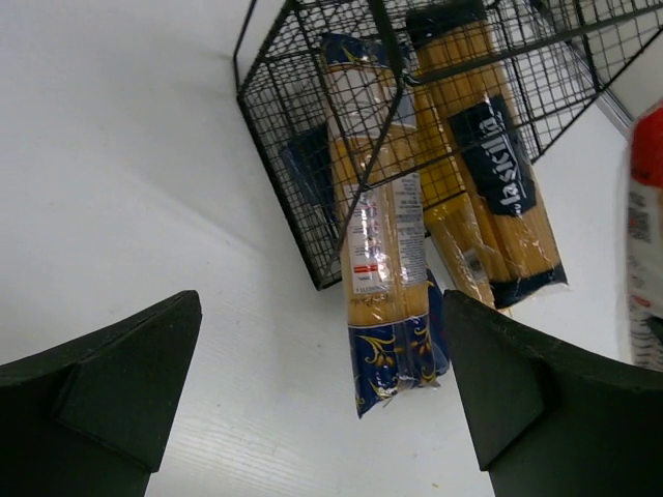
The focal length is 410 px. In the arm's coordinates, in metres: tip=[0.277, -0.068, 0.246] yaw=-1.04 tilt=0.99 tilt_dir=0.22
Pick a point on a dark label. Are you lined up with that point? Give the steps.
Dark label: pixel (498, 165)
Where the gripper would land if lowered straight down: (219, 280)
Error right in the image ≈ 0.207 m
Error up in the image ≈ 0.094 m
Image right, in the arm's axes = (cos(yaw), sin(yaw)) = (cos(-1.04), sin(-1.04)) = (0.506, -0.862)
Image up, in the arm's axes = (-sin(yaw), cos(yaw)) = (0.862, 0.506)
Move = error right × image right + error up × image up = 0.207 × (0.506, -0.862) + 0.094 × (0.862, 0.506) = (0.186, -0.131) m
Goal = tip + move = (0.277, -0.068) + (0.186, -0.131) = (0.463, -0.199) m
Length of the move = √(0.186² + (-0.131)²) = 0.228 m
Lined up (within 0.02 m)? 0.228 ≥ 0.02, so no
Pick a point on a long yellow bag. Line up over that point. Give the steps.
Long yellow bag: pixel (383, 256)
Where the gripper would land if lowered straight down: (219, 280)
Error right in the image ≈ 0.100 m
Error up in the image ≈ 0.019 m
Image right, in the arm's axes = (cos(yaw), sin(yaw)) = (cos(-1.04), sin(-1.04)) = (0.506, -0.862)
Image up, in the arm's axes = (-sin(yaw), cos(yaw)) = (0.862, 0.506)
Move = error right × image right + error up × image up = 0.100 × (0.506, -0.862) + 0.019 × (0.862, 0.506) = (0.067, -0.077) m
Goal = tip + move = (0.277, -0.068) + (0.067, -0.077) = (0.344, -0.145) m
Length of the move = √(0.067² + (-0.077)²) = 0.102 m
Already lined up (within 0.02 m)? 0.102 ≥ 0.02, so no
